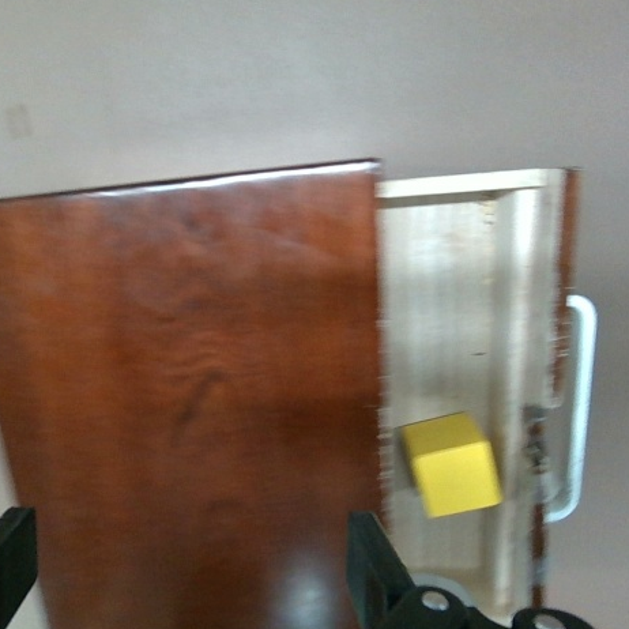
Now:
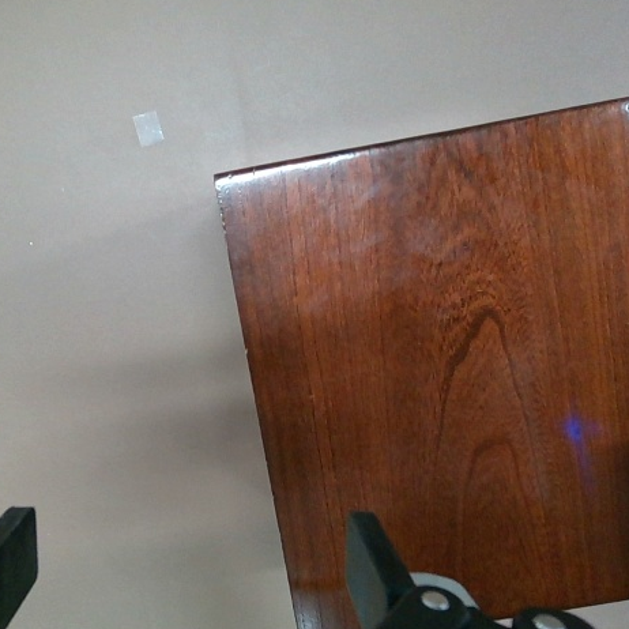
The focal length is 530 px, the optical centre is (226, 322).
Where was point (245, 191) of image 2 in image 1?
out of view
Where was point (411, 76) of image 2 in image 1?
[286, 82]
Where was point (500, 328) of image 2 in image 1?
[230, 393]
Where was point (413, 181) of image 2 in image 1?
[137, 231]
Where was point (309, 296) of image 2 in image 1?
[38, 334]
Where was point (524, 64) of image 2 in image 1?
[415, 75]
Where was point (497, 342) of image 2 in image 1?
[227, 406]
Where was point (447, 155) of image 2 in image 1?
[172, 206]
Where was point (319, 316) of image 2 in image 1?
[48, 355]
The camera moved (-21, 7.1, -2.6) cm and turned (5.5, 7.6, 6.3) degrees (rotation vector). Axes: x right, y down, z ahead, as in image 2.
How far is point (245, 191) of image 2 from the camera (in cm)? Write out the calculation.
Same point in image 1: out of view, so can't triangulate
Estimated depth ~ 32.5 cm
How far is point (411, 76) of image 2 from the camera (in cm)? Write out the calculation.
Same point in image 1: (286, 82)
Lens distortion: small
Without the rotation = (286, 82) rotated by (-5.5, -7.6, -6.3) degrees = (192, 140)
Shift in x = 192 - 411 = -219 px
Pixels from centre = 192 - 226 = -34 px
Depth = (focal length * move right - pixels from centre * move ahead) / shift = (530 * (-21) - (-34) * (-2.6)) / (-219) = (-11130 - 88.4) / (-219) = -11218.4 / (-219) = 51.2 cm
